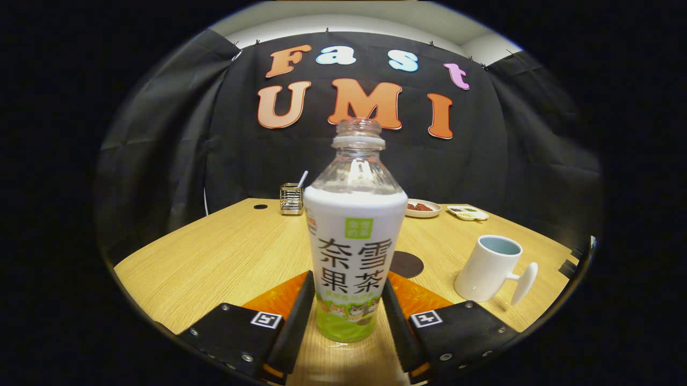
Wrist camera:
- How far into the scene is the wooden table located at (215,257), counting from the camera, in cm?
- 23.9cm
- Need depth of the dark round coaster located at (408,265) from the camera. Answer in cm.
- 27.5cm
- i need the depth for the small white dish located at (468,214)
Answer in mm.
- 537mm
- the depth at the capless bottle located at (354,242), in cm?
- 8.8cm
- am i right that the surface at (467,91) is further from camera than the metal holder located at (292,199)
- Yes
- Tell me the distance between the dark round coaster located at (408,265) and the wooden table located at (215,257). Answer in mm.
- 351mm
